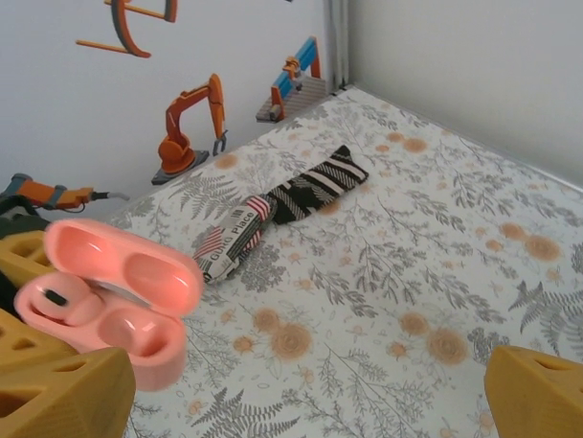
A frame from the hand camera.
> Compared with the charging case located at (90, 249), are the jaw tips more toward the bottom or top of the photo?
bottom
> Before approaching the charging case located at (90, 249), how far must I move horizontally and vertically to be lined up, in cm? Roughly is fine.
8cm to the left; 1cm up
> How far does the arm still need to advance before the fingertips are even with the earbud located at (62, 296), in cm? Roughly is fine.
4cm
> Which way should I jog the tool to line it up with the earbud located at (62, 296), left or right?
left
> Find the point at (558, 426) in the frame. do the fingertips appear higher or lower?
higher
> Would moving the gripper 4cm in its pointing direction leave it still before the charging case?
yep
